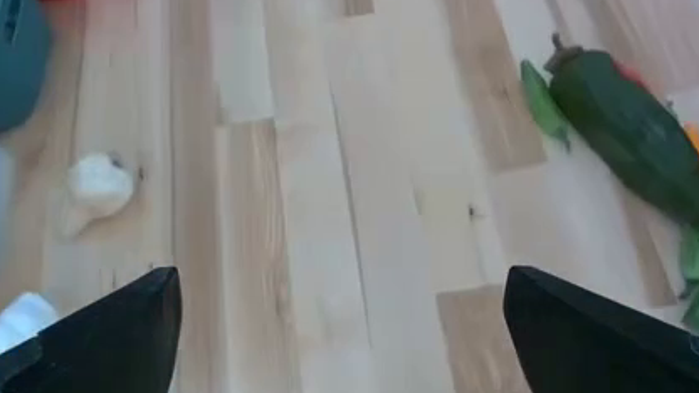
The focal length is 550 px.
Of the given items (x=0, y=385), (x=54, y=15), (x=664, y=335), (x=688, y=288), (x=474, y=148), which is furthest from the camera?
(x=54, y=15)

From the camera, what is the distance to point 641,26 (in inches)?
16.06

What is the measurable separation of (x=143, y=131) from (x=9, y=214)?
0.116 metres

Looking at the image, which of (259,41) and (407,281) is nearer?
(407,281)

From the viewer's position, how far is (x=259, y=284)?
13.67 inches

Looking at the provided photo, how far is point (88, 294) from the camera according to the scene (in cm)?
35.0

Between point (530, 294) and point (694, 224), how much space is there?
28.8 cm

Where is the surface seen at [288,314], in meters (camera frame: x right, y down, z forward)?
(-0.039, 0.074, 0.338)

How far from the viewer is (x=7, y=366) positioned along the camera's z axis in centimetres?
6.3

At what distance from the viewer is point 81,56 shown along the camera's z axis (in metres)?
0.434

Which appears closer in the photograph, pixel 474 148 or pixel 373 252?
pixel 373 252

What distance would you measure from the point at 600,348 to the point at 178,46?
0.416 m

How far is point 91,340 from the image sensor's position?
7.1 centimetres

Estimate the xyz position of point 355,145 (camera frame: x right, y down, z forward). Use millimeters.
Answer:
(3, -36, 384)

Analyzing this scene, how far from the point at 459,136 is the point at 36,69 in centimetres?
32.7

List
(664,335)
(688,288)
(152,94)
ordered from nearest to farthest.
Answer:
(664,335) → (688,288) → (152,94)

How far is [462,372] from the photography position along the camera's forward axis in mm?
320

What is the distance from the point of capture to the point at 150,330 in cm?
8.6

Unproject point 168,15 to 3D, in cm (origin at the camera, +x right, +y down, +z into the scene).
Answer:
(-15.2, -15.2, 44.4)

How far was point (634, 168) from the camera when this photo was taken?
34.6cm

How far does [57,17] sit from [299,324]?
1.140ft

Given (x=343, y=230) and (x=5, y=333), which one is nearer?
(x=5, y=333)
